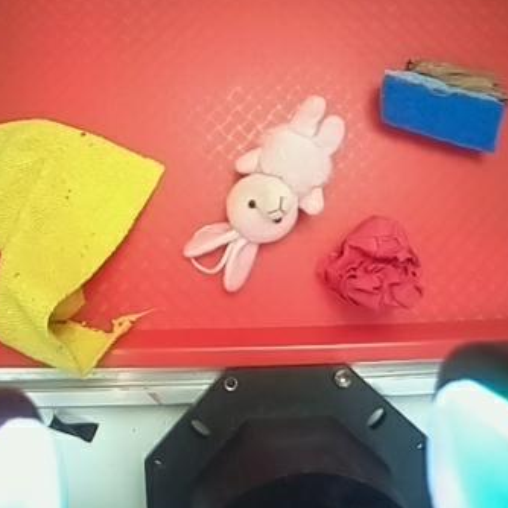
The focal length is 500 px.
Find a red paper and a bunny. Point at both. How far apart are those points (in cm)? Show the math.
Red paper: pixel (371, 265), depth ≈ 25.5 cm
Bunny: pixel (271, 192), depth ≈ 25.1 cm
Offset across the image ≈ 6.3 cm
Depth offset = 25.5 − 25.1 = 0.4 cm
Distance = √(offset across the image² + depth offset²) = √(6.3² + 0.4²) = 6.3 cm
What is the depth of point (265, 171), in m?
0.260
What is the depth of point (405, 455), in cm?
26.0
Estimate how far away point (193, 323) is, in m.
0.281
